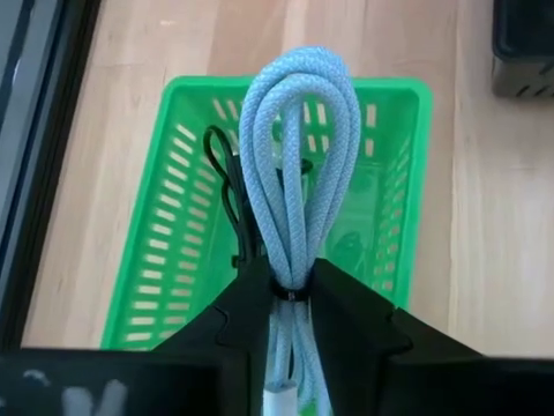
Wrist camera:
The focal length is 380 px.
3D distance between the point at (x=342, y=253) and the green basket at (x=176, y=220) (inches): 3
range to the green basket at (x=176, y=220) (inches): 7
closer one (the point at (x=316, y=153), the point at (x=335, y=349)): point at (x=335, y=349)
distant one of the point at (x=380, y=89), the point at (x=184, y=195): point at (x=184, y=195)
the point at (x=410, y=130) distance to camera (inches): 6
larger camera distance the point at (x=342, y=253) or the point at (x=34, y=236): point at (x=34, y=236)
